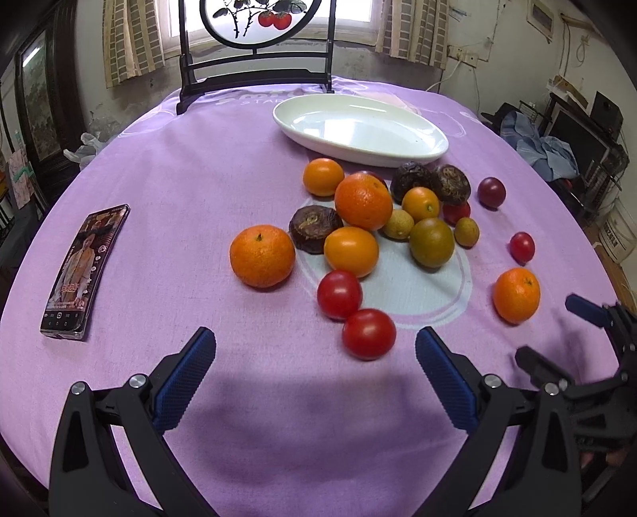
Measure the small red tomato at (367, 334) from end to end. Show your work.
True size ~ 3.0 cm
Edges: (346, 348), (391, 319)
Apparent size = sqrt((391 - 346)**2 + (348 - 319)**2) = 54 px
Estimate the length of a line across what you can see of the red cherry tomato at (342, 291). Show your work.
True size ~ 2.9 cm
Edges: (320, 308), (358, 280)
Apparent size = sqrt((358 - 320)**2 + (308 - 280)**2) = 47 px
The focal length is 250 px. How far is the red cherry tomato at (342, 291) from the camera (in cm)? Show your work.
Distance = focal length * true size / apparent size = 250 * 2.9 / 47 = 15.4 cm
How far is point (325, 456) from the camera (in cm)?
10.3
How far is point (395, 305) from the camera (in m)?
0.16
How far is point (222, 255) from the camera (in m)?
0.18
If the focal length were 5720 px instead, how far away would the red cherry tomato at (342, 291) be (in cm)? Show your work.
Distance = focal length * true size / apparent size = 5720 * 2.9 / 47 = 352.9 cm
